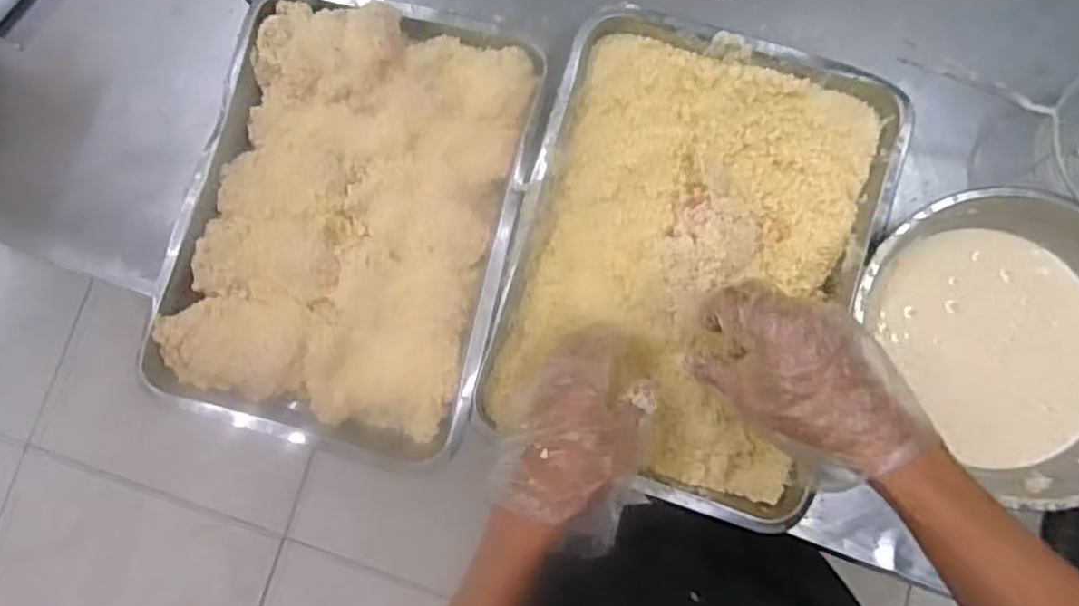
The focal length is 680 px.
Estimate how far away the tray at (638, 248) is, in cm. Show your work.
Endpoints: (773, 45), (647, 480)
True span ≈ 37.9 cm
Apparent span = √((773 − 647)² + (480 − 45)²) = 453 px
Distance = focal length × true span / apparent span = 680 × 37.9 / 453 = 56.9 cm
